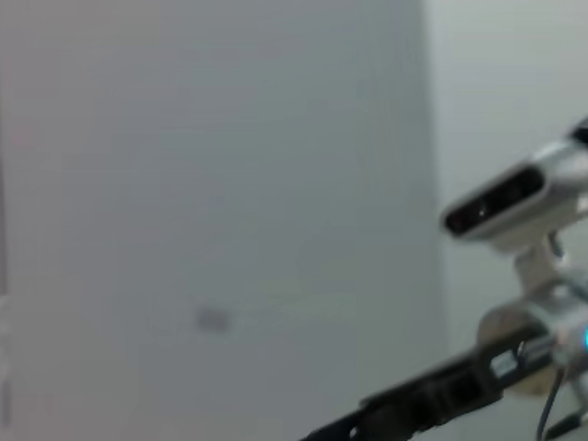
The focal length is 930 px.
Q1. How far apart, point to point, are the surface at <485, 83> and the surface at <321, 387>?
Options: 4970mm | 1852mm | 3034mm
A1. 1852mm

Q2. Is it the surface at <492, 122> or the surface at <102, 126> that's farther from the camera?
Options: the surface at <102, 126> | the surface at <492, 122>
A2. the surface at <492, 122>

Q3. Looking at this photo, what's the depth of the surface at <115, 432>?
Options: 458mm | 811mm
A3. 811mm

